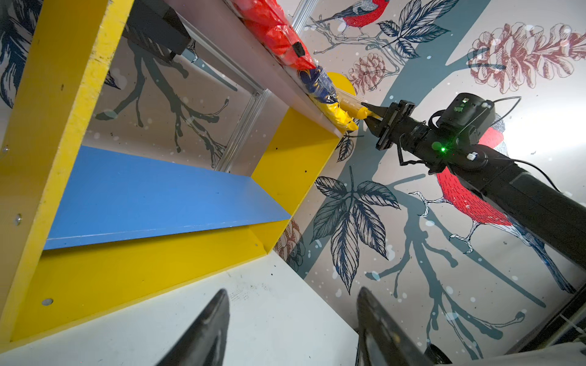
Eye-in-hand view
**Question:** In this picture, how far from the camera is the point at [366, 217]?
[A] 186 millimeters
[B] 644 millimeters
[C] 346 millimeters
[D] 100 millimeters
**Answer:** [B]

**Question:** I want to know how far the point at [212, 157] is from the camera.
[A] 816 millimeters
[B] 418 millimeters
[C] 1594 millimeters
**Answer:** [A]

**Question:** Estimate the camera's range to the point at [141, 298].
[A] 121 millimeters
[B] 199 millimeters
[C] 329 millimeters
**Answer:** [C]

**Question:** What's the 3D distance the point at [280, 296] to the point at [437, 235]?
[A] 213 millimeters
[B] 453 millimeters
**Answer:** [B]

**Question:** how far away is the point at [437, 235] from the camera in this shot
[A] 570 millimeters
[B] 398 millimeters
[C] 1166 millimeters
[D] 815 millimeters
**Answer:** [A]

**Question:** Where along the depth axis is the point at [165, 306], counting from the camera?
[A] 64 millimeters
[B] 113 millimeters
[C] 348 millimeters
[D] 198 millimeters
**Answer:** [C]

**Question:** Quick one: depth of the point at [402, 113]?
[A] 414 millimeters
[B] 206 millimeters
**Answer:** [A]

